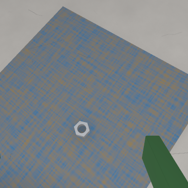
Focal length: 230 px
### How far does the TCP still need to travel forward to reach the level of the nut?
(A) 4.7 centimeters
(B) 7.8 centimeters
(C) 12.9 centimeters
(C)

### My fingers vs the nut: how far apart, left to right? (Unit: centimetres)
0.9 centimeters right.

